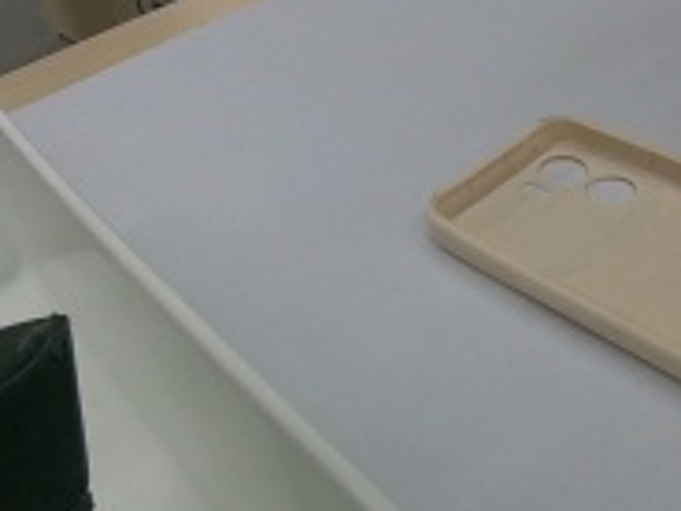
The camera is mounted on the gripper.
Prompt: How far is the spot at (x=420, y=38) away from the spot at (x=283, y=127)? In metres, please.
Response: 0.096 metres.

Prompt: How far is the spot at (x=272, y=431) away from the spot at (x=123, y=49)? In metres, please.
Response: 0.415 metres.

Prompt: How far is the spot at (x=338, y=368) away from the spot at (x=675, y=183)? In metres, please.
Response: 0.139 metres.

